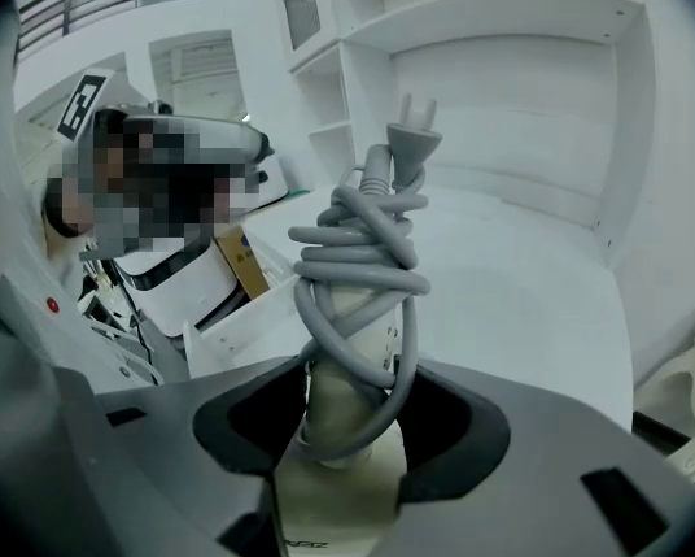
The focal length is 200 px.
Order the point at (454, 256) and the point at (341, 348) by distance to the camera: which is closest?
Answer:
The point at (341, 348)
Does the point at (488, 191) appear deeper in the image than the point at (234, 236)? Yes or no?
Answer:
No
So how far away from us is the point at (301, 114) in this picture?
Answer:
0.624 m
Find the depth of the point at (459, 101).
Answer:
0.425 m
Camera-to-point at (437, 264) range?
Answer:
0.331 m
